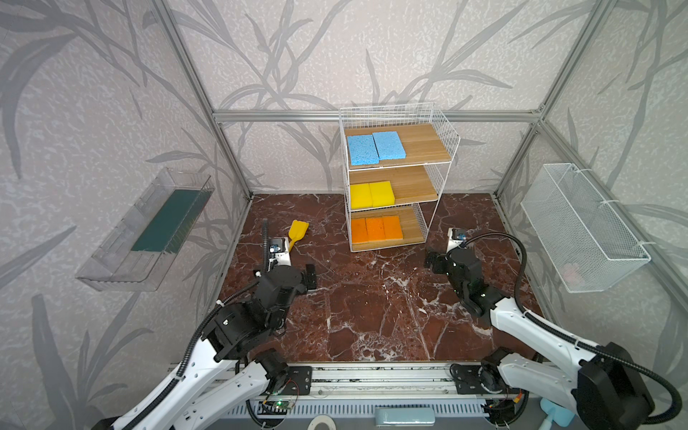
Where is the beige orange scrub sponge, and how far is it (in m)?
(363, 229), 1.068 m
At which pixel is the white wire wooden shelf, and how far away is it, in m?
(397, 158), 0.744 m
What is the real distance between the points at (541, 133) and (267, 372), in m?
1.164
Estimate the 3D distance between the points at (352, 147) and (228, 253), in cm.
71.3
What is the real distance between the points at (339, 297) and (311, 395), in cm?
29.3
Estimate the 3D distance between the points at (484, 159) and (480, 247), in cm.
38.9
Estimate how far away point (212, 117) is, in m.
0.947
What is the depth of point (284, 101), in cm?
94.2
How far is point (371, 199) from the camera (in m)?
0.839
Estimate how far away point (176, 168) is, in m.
0.818
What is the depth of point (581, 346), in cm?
44.8
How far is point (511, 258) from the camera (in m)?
1.021
